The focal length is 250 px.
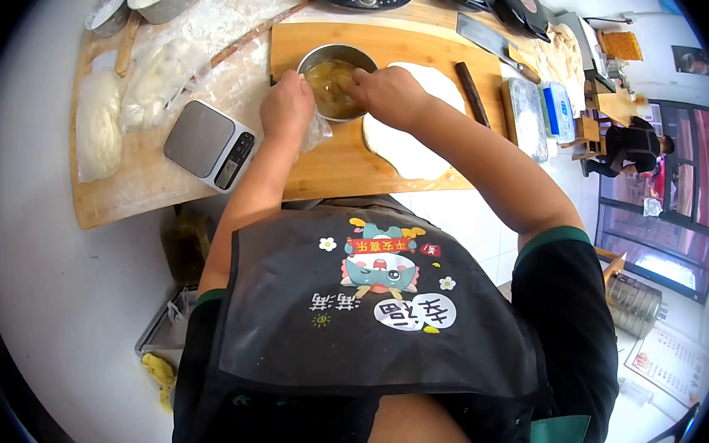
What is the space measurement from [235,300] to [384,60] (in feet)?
1.723

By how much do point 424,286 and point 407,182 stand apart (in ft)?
1.099

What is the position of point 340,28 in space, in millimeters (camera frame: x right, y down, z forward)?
(-32, -419, 434)

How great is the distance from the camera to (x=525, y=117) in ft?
1.786

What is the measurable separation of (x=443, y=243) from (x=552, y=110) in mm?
706

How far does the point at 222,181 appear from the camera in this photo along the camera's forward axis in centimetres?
43.3

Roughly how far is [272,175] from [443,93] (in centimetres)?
42.3

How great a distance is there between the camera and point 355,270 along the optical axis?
0.822 feet

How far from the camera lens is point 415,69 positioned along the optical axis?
0.480 meters

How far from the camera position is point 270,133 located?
0.338 metres

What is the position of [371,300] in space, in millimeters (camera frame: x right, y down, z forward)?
(15, 68, 211)

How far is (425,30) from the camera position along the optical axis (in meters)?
0.481

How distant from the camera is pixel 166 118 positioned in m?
0.370

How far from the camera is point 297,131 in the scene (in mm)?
342

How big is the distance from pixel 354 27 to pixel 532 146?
1.851 ft

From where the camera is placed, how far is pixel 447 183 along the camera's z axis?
553 millimetres

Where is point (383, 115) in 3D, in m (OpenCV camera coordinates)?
(0.038, -0.140, 0.314)
